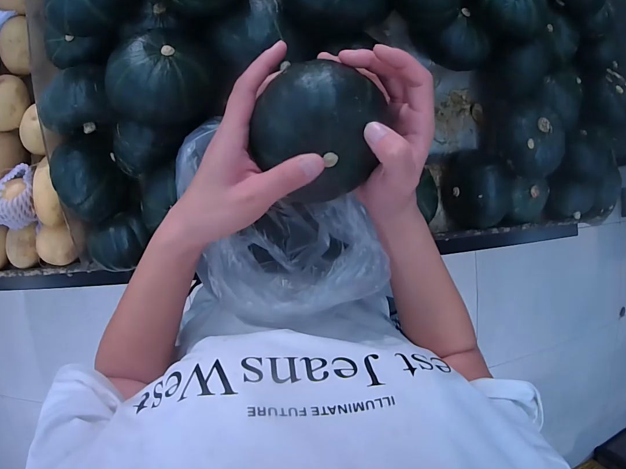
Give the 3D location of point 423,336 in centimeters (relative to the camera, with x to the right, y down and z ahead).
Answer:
(10.9, 9.9, 32.6)

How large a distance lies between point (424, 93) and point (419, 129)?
25 mm

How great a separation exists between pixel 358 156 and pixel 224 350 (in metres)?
0.164

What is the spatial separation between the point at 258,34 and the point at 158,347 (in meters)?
0.287

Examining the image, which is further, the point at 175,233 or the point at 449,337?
the point at 449,337

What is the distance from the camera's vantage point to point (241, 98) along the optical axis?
0.700 ft

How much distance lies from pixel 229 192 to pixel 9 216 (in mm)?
299

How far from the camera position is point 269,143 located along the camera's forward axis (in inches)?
8.69

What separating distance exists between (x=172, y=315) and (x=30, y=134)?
10.33 inches

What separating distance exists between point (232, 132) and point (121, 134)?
0.146 m

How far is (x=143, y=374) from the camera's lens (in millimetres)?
274

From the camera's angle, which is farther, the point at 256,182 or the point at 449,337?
the point at 449,337

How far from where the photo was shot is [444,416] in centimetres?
20.4

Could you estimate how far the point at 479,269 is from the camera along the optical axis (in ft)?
4.733

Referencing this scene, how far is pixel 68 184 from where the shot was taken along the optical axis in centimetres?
28.2

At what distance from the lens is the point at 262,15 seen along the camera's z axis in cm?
25.8

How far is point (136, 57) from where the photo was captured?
0.728 feet

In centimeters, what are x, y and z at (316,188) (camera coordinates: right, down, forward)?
(0.3, -3.1, 24.2)

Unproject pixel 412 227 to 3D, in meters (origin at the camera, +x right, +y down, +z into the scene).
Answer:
(0.080, -0.005, 0.278)

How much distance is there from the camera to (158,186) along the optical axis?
29.7 cm
